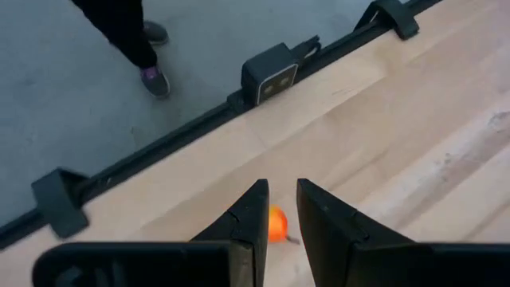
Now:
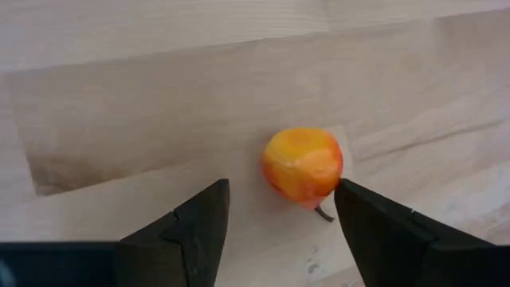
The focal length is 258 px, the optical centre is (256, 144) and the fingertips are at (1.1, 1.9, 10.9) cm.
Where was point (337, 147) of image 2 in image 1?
[280, 215]
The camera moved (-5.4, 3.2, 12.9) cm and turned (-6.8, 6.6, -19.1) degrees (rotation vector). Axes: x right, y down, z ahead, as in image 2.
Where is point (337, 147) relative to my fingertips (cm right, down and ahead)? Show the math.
In image 1: (280, 215)
Lens distortion: small
With the camera's turn undone = (280, 215) rotated by (6.8, -6.6, 19.1) degrees = (232, 182)
Parallax in x = 232 - 337 = -105 px
Pixels from centre = 232 - 256 = -24 px
Depth = (focal length · move right - pixels from centre · move ahead) / parallax = (258 · (-5.4) - (-24) · 12.9) / (-105) = (-1393.2 - (-309.6)) / (-105) = -1083.6 / (-105) = 10.3 cm
Right of the camera = (x - centre x) · depth / focal length = (337 - 256) · 10.3 / 258 = 3.2 cm
Down from the camera = (y - centre y) · depth / focal length = (147 - 144) · 10.3 / 258 = 0.1 cm
From the fingertips = (right, down, depth) - fingertips = (3.2, 0.1, 10.3) - (1.1, 1.9, 10.9) = (2.1, -1.8, -0.6) cm
Between the fingers? no
